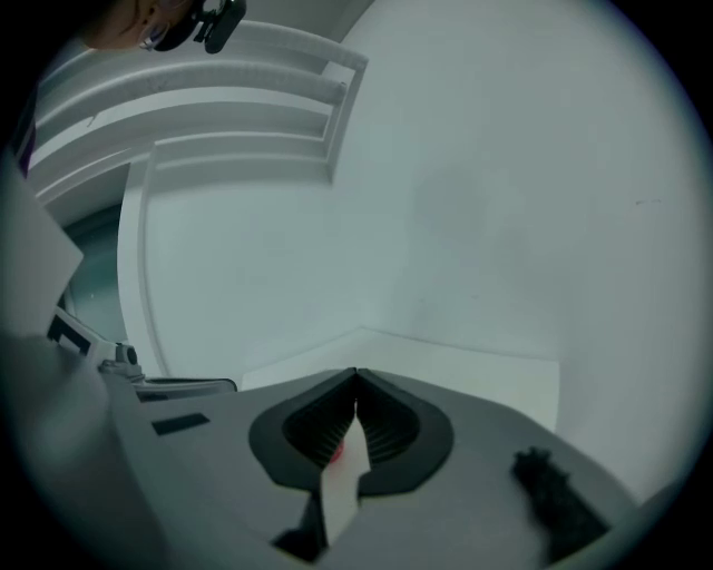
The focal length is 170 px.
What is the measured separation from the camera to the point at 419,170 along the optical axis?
45.0cm

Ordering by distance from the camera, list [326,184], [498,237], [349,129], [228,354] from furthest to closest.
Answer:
[326,184], [349,129], [228,354], [498,237]

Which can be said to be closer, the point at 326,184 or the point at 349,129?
the point at 349,129

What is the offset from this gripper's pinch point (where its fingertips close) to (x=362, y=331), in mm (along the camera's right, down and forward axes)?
(31, 188, 724)

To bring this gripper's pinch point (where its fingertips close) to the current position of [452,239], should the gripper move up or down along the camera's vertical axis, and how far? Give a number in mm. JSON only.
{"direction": "up", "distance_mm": 174}

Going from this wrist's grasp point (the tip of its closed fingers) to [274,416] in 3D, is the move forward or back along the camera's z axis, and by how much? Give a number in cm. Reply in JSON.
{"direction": "back", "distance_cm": 5.2}

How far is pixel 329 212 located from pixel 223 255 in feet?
1.848

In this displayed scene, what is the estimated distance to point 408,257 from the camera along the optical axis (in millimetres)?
562

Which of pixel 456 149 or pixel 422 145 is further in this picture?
pixel 422 145

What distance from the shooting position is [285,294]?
2.342 ft

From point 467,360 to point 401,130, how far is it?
753 mm

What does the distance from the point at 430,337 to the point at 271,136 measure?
4.200ft

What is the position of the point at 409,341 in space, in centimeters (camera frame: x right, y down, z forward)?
(19.6, 22.0, 60.8)

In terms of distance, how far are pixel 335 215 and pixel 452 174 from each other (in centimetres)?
64.6

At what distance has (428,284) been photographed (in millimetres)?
517

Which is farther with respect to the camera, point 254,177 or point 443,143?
point 254,177

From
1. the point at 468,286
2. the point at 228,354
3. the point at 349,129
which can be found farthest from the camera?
the point at 349,129

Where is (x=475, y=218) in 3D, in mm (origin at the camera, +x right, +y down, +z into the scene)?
(296, -164, 360)

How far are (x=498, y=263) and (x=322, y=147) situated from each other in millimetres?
1131

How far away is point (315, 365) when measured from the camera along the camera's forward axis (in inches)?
22.21

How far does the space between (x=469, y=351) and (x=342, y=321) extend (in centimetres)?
59.2

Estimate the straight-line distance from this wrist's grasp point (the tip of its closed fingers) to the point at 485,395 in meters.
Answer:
0.353

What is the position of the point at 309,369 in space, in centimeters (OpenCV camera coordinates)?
(-17.2, 30.1, 54.4)

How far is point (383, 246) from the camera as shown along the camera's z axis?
2.124ft

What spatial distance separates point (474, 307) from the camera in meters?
0.407

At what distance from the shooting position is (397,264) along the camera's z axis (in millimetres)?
610

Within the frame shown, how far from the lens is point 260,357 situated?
0.623 meters
